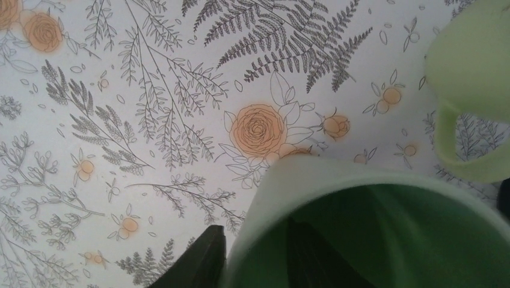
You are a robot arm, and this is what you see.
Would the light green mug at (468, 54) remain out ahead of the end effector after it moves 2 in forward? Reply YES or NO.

YES

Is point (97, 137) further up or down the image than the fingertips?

Point (97, 137) is further up in the image.

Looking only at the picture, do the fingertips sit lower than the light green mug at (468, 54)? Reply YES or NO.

YES.

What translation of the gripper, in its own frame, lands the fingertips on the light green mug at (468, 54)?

The gripper should go 10.1 cm right, 5.9 cm up and 6.4 cm forward.

